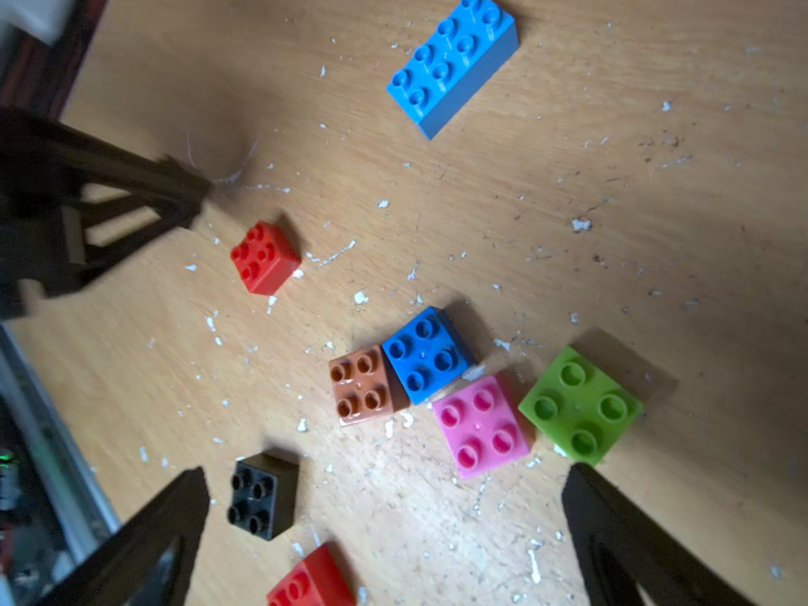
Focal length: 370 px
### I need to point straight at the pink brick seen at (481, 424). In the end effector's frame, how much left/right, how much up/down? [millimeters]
Right: 44 millimeters and down: 36 millimeters

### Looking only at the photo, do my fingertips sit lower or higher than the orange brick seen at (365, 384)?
Lower

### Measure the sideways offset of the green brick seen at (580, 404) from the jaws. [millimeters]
Right: 77 millimeters

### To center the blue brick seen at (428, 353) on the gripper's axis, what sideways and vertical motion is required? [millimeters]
Right: 23 millimeters and down: 20 millimeters

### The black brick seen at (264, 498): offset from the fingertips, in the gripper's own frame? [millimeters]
Left: 60 millimeters, down: 100 millimeters and forward: 65 millimeters

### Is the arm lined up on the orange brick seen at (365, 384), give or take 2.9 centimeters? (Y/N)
N

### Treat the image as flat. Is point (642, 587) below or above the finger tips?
Below

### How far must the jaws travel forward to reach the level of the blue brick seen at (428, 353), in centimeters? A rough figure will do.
8 centimeters

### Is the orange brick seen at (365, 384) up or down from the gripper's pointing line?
Down

